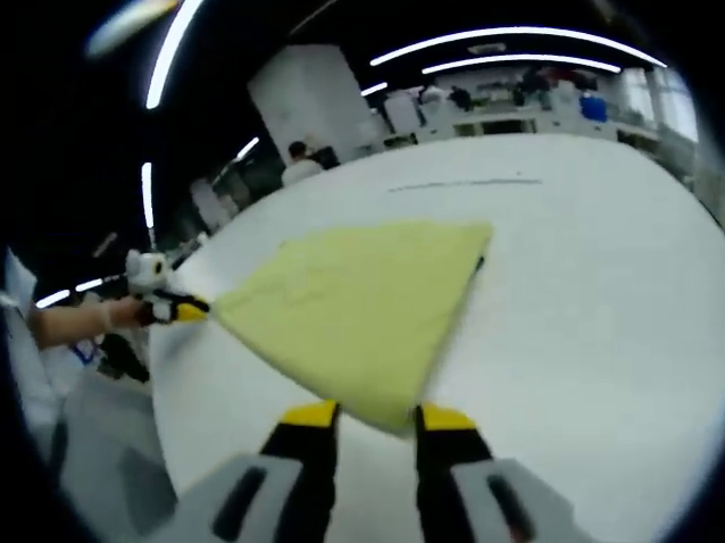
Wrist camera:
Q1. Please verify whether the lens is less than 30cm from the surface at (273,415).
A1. Yes

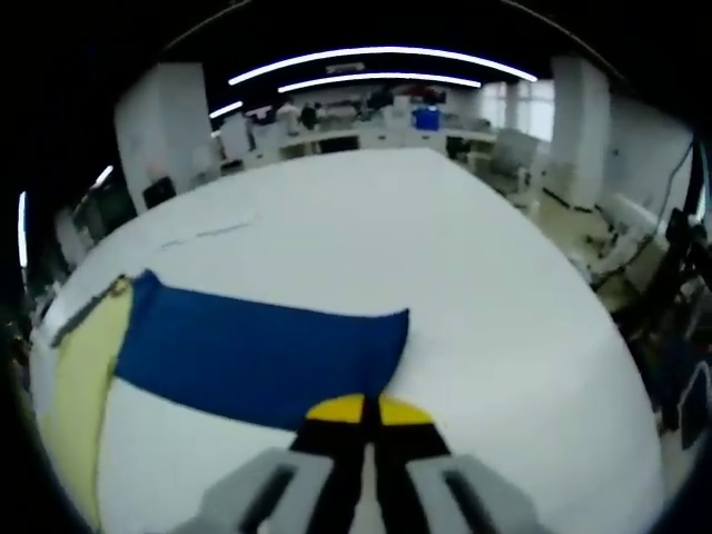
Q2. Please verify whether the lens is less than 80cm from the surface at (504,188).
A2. No

